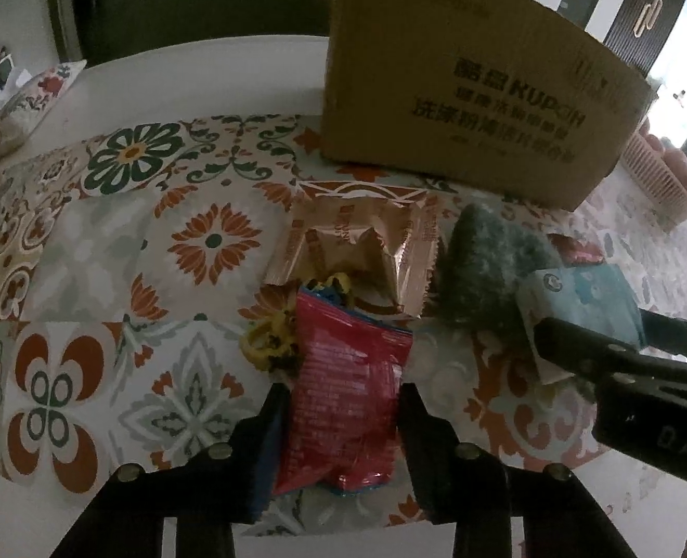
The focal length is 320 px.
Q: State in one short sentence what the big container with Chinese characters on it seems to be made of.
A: It seems to be made of cardboard.
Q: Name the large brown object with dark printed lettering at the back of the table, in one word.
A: Box
Q: How far is the copper snack packet at (357,249) away from the red snack packet at (347,394)? Reply in plain English.
A: Somewhere around 6.4cm.
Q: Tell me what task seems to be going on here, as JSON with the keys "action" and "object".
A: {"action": "grasping", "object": "red packet"}
